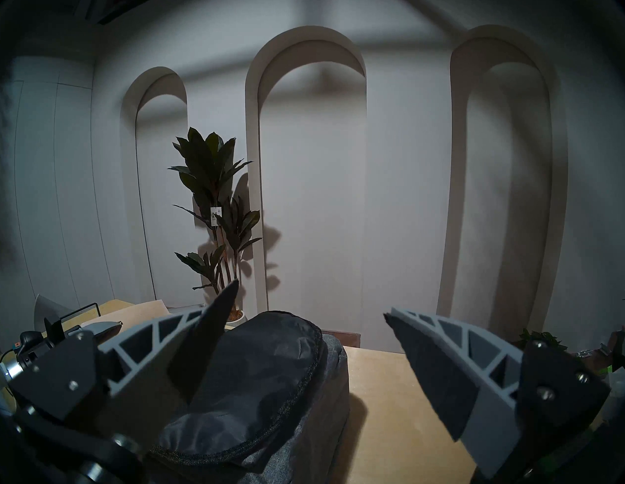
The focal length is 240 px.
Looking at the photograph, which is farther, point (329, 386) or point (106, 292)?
point (106, 292)

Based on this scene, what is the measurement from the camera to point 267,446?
192mm

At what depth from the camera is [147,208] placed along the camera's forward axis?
2.123 metres

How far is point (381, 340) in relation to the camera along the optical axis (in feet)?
5.563

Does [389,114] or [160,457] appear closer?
[160,457]

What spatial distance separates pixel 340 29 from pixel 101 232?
8.830ft

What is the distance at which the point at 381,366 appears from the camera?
523mm

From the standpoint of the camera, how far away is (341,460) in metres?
0.318

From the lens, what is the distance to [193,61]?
1534mm

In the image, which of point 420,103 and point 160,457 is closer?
point 160,457

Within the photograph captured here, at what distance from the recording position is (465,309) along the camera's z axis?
1.666 meters

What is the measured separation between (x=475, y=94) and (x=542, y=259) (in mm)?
1229

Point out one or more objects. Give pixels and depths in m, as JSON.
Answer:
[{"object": "bag", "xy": [324, 389], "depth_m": 0.286}]

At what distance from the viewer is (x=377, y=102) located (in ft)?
4.426

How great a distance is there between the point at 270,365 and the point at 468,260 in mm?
1730

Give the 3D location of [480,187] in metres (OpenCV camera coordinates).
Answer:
(1.109, -0.359, 1.476)

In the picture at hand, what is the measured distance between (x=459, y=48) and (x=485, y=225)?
1.203 m

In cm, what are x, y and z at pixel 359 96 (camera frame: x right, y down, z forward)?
(31.9, -97.4, 153.3)
